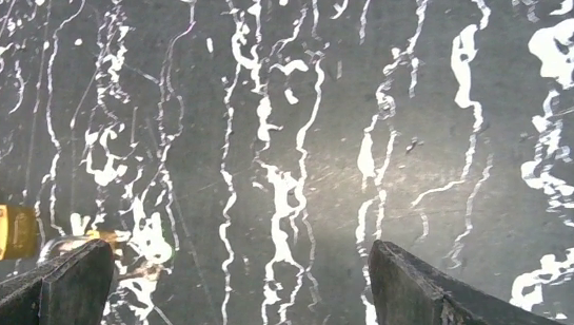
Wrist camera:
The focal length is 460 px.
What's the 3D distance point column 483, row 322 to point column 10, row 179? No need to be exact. About 0.35 m
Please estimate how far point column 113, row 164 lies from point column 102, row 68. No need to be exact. About 0.07 m
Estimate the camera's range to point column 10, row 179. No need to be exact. About 0.33 m
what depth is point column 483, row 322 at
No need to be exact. About 0.08 m
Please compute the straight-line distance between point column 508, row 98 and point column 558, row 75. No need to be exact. About 0.03 m
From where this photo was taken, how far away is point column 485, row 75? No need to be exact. About 0.30 m
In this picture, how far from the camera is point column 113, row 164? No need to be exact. About 0.32 m
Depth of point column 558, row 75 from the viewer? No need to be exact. About 0.29 m
